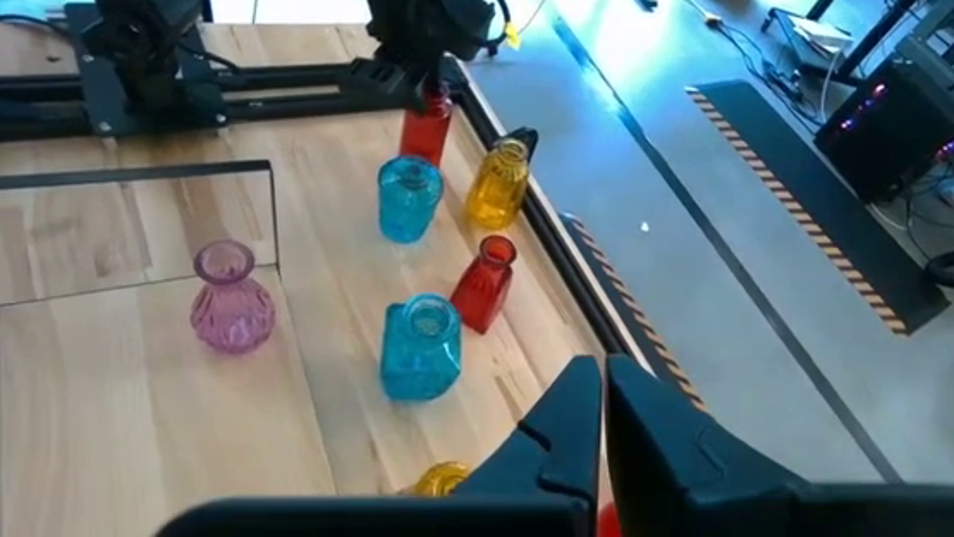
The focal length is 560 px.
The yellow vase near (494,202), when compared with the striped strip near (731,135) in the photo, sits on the left.
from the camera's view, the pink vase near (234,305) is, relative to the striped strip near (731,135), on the left.
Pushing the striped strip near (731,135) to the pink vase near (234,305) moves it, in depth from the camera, closer
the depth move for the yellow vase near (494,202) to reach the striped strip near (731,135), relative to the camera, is farther
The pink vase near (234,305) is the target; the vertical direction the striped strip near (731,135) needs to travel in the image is down.
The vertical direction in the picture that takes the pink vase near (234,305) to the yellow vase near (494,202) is up.
